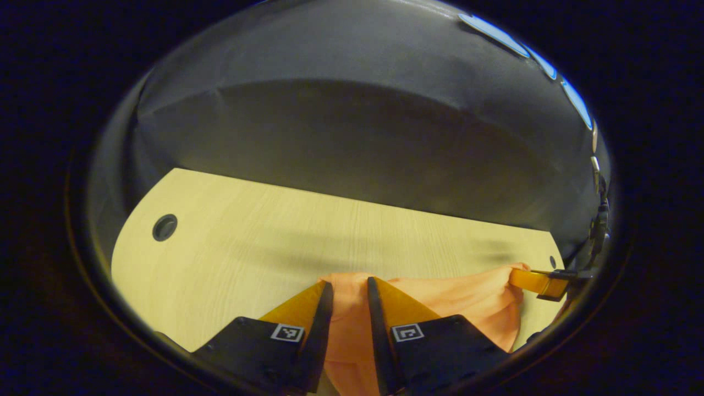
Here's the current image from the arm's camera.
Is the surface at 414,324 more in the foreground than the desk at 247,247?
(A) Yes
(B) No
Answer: A
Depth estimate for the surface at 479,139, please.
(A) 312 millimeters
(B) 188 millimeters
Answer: B
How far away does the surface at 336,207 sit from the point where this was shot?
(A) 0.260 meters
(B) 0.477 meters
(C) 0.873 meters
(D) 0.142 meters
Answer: A
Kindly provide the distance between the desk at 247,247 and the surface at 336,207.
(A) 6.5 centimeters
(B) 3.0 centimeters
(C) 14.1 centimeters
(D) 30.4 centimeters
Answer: C
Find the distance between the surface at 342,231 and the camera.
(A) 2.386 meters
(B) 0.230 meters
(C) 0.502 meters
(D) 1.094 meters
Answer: B
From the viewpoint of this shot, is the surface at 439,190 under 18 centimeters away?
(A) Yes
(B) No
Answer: B
